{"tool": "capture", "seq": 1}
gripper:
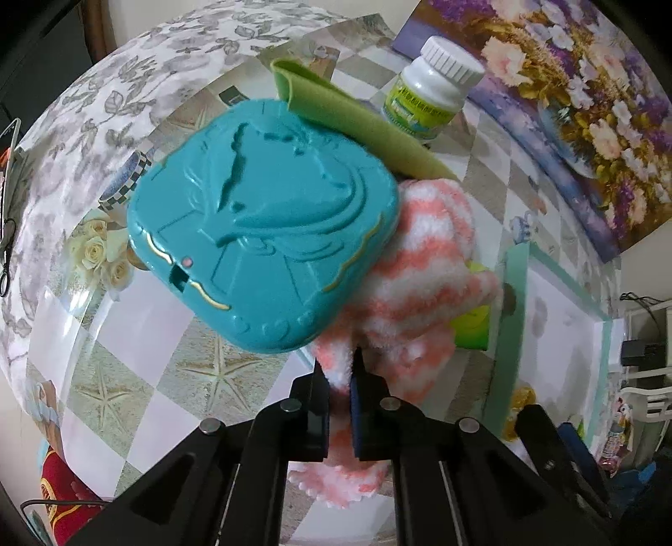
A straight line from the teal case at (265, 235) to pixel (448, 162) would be 0.229 metres long.
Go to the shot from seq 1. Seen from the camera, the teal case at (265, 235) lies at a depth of 0.067 metres.
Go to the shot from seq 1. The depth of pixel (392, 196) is 0.082 metres.
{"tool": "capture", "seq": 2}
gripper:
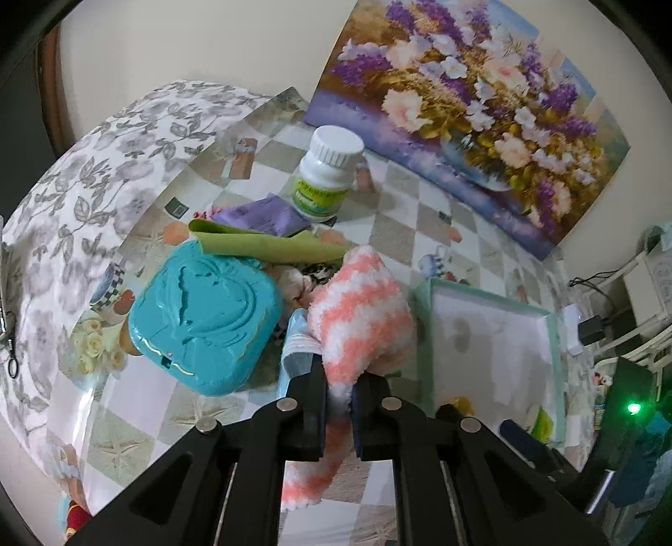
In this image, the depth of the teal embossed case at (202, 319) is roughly 0.124 metres.
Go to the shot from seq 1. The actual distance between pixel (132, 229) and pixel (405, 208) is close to 0.095 metres.
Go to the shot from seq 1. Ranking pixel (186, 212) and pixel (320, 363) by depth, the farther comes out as pixel (320, 363).
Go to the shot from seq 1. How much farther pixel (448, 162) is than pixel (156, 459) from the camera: 0.109 metres.
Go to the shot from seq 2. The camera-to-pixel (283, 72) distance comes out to 0.377 metres.
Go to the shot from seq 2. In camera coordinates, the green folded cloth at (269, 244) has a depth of 0.159 metres.
